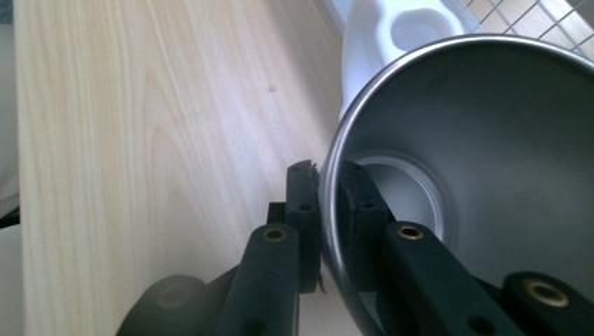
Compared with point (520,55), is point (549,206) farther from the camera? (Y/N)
Y
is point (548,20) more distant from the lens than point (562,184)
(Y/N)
Y
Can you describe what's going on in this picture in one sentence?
A black gripper is pinching the rim of a metal cup above a light wooden surface, with a white plastic object and a wire grid behind it.
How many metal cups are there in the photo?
There is one metal cup.
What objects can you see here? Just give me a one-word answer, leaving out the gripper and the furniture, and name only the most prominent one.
Cup
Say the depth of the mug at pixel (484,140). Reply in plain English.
Along the camera's viewing axis, the mug at pixel (484,140) is 12.4 cm out.
